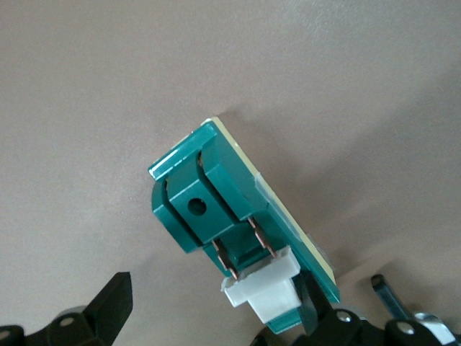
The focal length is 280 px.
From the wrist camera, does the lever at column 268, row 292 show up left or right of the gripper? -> right
